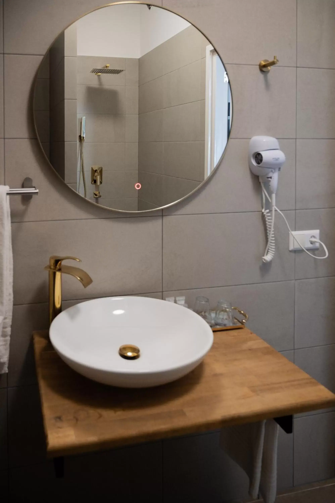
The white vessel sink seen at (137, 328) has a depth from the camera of 1.960 m.
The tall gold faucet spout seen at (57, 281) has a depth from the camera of 1.938 m.
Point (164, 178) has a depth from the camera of 2.074 m.
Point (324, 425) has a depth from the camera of 2.402 m.
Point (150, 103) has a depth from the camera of 2.036 m.
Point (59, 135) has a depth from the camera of 1.955 m.
